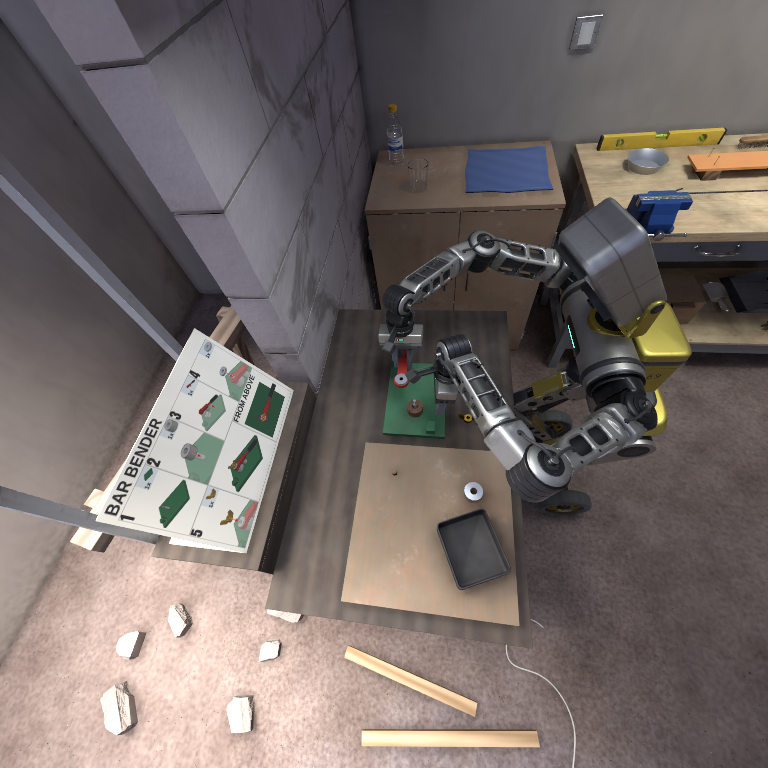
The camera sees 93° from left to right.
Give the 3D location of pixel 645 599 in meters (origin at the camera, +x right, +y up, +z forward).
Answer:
(1.011, -0.833, 1.401)

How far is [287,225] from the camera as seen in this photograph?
0.86 meters

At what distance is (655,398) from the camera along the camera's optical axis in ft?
3.39

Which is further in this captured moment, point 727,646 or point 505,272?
point 727,646

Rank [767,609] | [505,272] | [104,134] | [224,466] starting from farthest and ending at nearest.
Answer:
[104,134]
[767,609]
[505,272]
[224,466]

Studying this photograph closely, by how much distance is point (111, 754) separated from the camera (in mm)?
1331

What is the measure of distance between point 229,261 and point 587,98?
1583mm

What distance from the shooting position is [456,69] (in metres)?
1.40

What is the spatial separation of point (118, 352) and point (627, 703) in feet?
9.03

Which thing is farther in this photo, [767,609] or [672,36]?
[767,609]

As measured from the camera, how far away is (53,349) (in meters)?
1.67

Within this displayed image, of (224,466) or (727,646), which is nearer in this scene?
(224,466)

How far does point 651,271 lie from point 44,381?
2.25 meters

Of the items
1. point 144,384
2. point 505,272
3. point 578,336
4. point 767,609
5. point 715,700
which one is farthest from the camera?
point 144,384

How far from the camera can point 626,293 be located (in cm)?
67.6

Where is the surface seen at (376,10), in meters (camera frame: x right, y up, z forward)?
(-0.027, 1.323, 1.283)

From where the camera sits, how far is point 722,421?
173.5 cm

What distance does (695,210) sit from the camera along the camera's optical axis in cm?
125.1

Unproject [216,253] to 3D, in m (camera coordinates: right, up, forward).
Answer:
(-0.320, 0.250, 0.693)

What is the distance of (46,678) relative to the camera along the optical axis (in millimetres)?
1480

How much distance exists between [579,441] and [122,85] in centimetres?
88.3

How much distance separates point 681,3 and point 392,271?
128.0 cm

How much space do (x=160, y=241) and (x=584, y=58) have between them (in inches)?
92.66
